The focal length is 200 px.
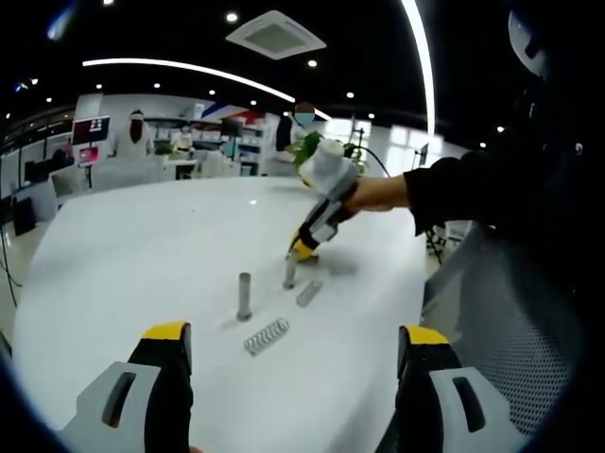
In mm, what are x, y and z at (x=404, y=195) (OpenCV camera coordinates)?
(152, -56, 266)

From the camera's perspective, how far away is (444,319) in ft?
0.71

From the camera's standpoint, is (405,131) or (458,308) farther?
(405,131)

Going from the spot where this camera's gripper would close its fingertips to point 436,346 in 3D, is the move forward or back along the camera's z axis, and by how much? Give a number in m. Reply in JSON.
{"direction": "back", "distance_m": 0.048}

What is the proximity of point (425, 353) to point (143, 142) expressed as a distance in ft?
7.25

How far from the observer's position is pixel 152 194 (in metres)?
0.63

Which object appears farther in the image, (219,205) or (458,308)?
(219,205)

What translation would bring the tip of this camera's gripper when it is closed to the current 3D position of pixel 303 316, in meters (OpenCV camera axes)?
(-0.001, 0.042, 0.112)

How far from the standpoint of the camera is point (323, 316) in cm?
23.2

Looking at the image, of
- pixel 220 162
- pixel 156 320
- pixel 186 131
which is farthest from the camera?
pixel 186 131

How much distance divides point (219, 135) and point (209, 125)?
356mm

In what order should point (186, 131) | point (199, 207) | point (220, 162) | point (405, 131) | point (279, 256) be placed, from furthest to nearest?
point (405, 131)
point (186, 131)
point (220, 162)
point (199, 207)
point (279, 256)

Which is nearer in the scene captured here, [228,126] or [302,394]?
[302,394]

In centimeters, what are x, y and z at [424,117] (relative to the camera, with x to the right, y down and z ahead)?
(263.8, -248.3, 314.6)

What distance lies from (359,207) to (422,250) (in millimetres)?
366

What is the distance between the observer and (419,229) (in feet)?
0.93

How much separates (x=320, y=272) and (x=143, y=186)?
983 mm

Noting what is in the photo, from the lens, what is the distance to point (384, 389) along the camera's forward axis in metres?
0.14

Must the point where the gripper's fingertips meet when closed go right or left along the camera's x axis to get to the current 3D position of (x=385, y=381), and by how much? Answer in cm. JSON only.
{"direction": "right", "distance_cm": 7.9}

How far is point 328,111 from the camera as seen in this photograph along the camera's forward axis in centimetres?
438.4

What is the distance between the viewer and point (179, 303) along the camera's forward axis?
199mm

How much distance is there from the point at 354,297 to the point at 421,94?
3.98 metres

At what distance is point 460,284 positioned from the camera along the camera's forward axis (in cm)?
23.9

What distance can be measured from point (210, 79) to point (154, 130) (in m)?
1.64

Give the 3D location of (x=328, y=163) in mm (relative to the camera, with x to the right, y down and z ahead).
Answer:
(36, -94, 257)

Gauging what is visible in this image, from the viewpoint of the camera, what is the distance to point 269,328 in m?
0.20

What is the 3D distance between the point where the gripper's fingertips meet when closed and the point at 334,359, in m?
0.09
